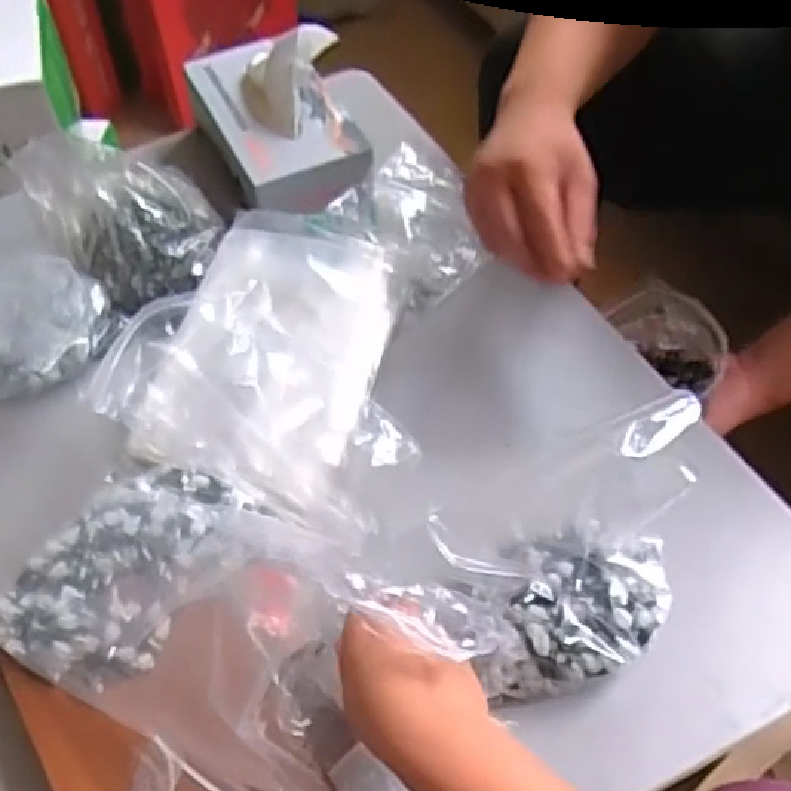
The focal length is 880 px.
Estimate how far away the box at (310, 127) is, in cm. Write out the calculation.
Opposite edges: (255, 40), (313, 212)
Physical size ≈ 17.1 cm
Apparent size = √((313 - 255)² + (212 - 40)²) = 182 px
Distance = focal length × physical size / apparent size = 880 × 17.1 / 182 = 82.7 cm
